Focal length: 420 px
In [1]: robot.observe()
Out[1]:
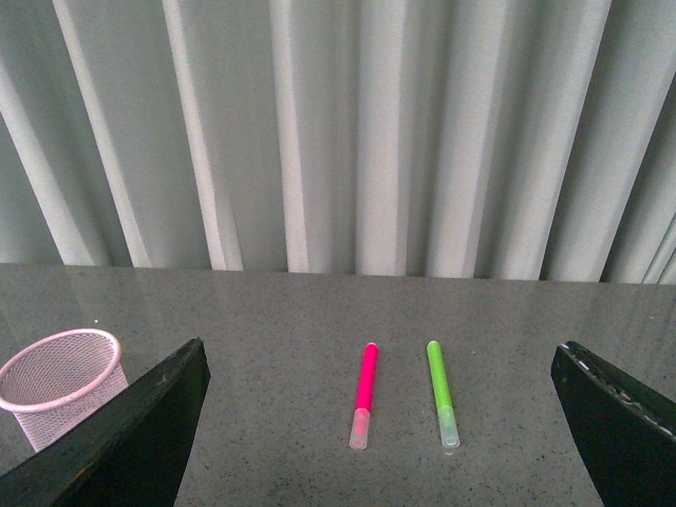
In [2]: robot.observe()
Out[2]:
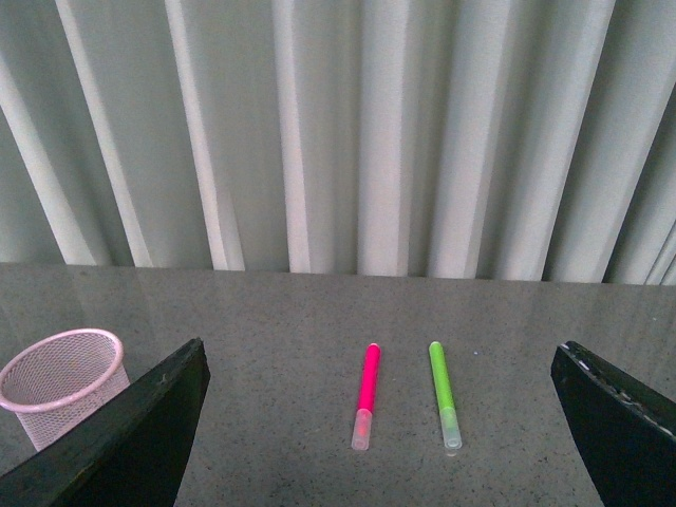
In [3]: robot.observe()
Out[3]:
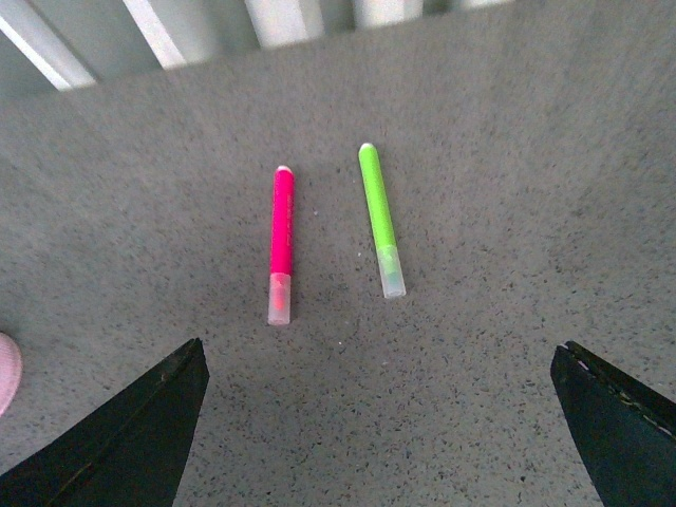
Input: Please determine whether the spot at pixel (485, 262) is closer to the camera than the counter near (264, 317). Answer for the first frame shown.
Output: no
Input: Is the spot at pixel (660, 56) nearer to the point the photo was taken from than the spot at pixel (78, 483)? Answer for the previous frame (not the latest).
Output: no
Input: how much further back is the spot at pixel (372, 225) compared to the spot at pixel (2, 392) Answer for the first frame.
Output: 0.304 m
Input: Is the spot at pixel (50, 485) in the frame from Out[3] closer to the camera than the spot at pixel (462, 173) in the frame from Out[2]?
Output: yes
